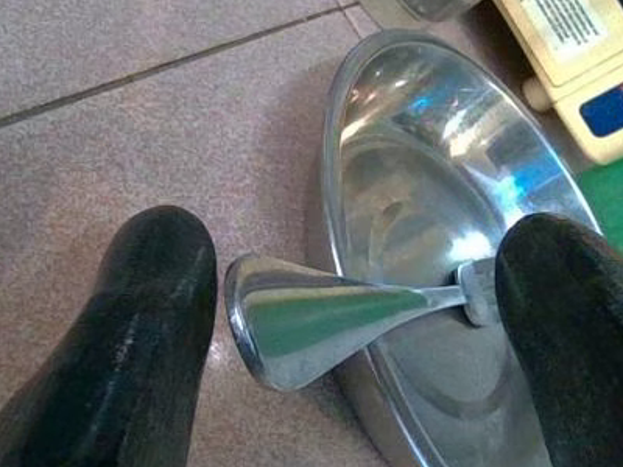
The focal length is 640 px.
Operator: Tell me how far into the scene the spot at pixel (x=75, y=274) sits, measured from the camera.
Robot: 12.4 centimetres
Operator: Distance from the spot at pixel (x=410, y=16) to the spot at pixel (x=416, y=369)?
Robot: 14.6 centimetres
Operator: what depth is the spot at pixel (x=167, y=175) at
Robot: 15.0 centimetres
Operator: Where along the depth axis is the spot at pixel (x=461, y=117), counting from the camera?
Robot: 22.7 centimetres
Operator: Camera distance of the spot at pixel (x=416, y=369)?
Robot: 18.5 centimetres
Operator: Compute the depth of the spot at pixel (x=410, y=16) in camera coordinates.
Robot: 25.3 centimetres
Operator: Let me know the depth of the spot at pixel (x=436, y=229).
Robot: 22.0 centimetres
